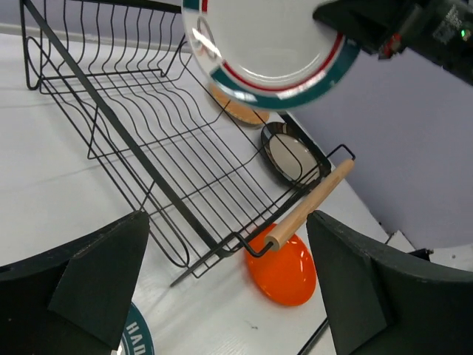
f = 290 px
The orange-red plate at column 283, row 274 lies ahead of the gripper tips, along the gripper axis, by 112 mm.
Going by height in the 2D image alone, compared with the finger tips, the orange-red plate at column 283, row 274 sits lower.
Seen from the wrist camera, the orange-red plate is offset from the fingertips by 85 mm to the right.
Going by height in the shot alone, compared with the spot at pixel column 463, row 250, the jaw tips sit higher.
